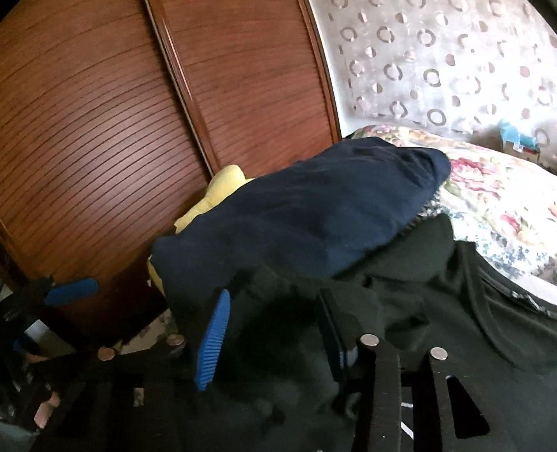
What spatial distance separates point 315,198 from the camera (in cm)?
20.5

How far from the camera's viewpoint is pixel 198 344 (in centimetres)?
7.1

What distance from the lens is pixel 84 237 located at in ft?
1.748

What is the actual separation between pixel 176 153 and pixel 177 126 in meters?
0.087

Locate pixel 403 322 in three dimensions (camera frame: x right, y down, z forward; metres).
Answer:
(0.095, 0.072, 0.154)

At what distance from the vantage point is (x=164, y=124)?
61.9 centimetres

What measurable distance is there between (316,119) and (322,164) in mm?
882

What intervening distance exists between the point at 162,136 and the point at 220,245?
0.595 metres

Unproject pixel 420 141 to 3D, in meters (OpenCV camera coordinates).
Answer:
(0.696, -0.420, 0.984)

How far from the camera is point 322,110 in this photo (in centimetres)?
104.1

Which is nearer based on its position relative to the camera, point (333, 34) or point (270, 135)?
point (270, 135)

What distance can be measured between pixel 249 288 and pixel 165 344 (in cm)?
6.9

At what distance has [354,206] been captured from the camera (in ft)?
0.634

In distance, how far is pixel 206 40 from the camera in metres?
0.567

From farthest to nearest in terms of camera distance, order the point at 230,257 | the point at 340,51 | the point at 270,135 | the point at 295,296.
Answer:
the point at 340,51 > the point at 270,135 > the point at 230,257 > the point at 295,296

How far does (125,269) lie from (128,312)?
17.2cm

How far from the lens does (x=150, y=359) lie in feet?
0.202

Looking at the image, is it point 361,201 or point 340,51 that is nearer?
point 361,201

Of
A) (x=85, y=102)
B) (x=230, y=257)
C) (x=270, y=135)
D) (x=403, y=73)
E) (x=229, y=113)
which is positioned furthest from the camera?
(x=403, y=73)

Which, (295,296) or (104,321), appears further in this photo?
(104,321)

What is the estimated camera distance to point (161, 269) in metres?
0.194

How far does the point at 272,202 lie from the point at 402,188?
0.127 metres

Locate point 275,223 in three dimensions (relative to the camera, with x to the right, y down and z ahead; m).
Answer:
(-0.002, -0.002, 0.202)
